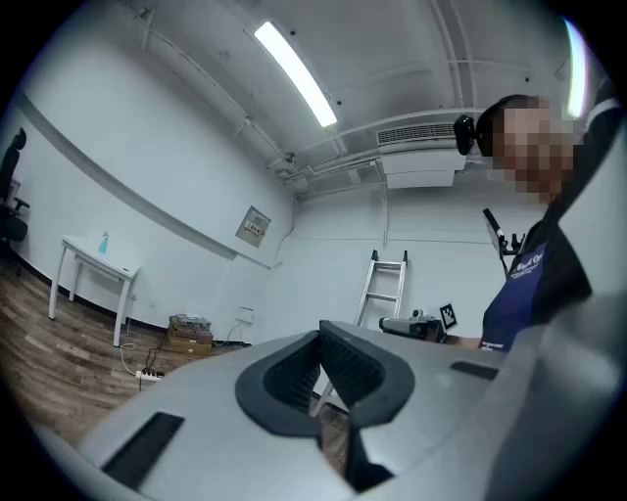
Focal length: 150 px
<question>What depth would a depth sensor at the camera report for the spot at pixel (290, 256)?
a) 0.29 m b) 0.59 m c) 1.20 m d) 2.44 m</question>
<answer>d</answer>
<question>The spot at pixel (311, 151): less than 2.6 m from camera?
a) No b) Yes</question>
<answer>b</answer>
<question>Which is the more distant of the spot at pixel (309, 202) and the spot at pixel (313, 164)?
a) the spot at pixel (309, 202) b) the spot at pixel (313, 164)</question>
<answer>a</answer>
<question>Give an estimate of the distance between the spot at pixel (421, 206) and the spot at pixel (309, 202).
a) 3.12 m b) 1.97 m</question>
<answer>b</answer>
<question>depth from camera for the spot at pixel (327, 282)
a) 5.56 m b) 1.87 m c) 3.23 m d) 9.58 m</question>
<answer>b</answer>
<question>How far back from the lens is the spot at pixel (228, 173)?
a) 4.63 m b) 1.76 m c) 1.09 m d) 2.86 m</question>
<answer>b</answer>
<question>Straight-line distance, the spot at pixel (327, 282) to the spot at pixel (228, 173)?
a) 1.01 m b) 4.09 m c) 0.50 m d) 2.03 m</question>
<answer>d</answer>
